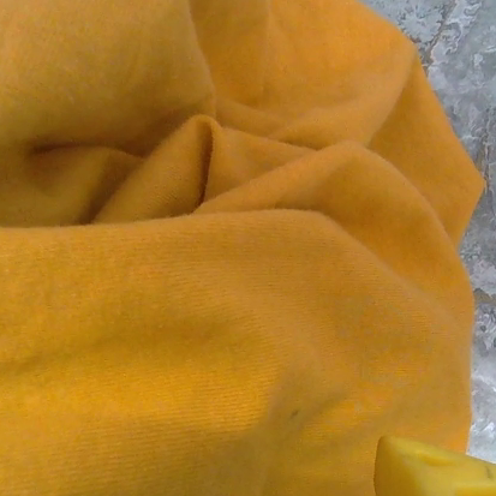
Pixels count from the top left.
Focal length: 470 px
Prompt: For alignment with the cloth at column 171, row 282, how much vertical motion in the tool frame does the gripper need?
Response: 4.1 centimetres up in the tool frame.

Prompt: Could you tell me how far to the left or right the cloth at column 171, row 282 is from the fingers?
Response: Roughly 1.5 centimetres to the left.

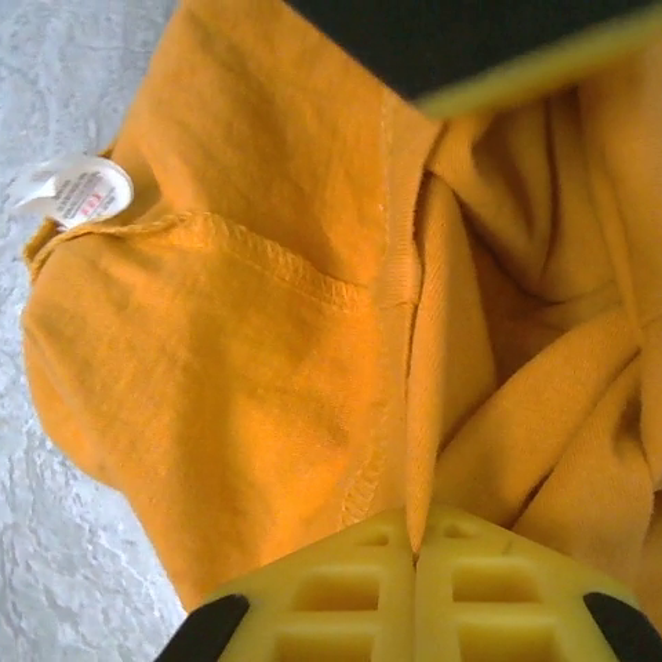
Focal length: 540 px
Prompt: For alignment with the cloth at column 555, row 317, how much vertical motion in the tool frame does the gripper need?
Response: 2.4 centimetres up in the tool frame.

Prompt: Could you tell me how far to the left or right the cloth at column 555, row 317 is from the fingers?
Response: Roughly 3.1 centimetres to the right.

